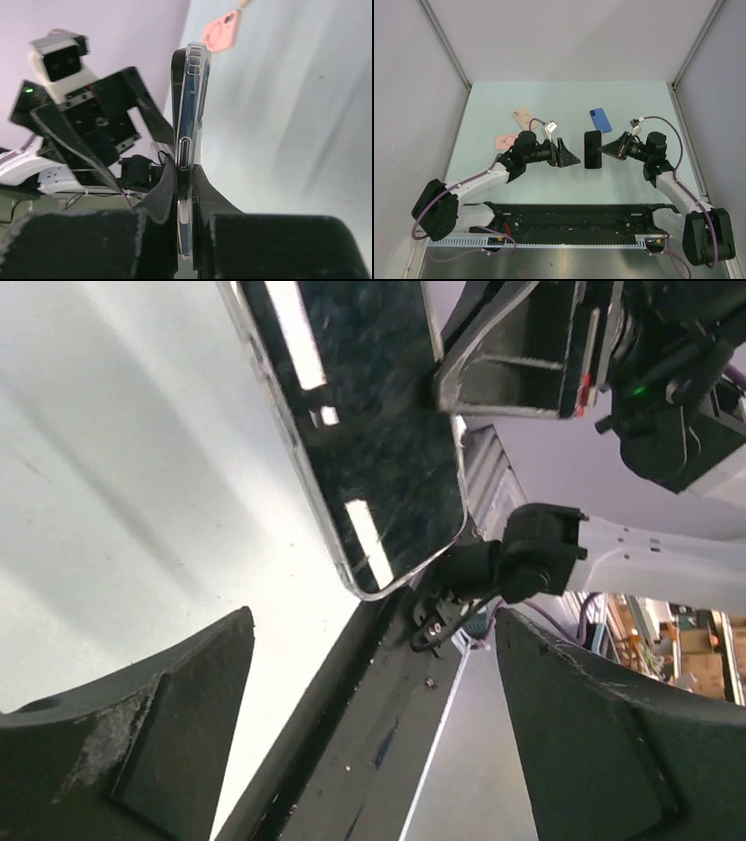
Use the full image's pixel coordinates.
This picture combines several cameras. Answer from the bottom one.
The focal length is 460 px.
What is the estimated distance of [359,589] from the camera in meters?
0.197

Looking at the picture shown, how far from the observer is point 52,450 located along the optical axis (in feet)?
0.794

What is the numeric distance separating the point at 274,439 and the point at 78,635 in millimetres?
203

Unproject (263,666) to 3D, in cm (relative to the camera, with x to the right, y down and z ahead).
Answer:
(-8.0, 7.2, 32.0)

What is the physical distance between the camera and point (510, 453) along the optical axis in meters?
0.735

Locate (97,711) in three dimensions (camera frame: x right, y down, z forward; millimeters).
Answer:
(-44, 23, 70)

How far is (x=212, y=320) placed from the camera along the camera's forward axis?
33.8cm

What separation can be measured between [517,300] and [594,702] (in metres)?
0.178

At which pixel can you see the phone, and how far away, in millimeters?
(362,422), 172 millimeters

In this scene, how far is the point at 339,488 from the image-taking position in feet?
0.573

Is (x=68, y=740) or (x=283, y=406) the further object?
(x=283, y=406)

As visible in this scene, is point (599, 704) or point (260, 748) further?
point (260, 748)

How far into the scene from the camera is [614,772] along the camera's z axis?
0.075 meters

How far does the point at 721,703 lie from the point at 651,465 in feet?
0.905

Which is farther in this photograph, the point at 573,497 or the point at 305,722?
the point at 573,497

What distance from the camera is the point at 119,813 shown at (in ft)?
0.242

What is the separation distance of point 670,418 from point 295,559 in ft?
0.897

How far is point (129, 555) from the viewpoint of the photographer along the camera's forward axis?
263 millimetres
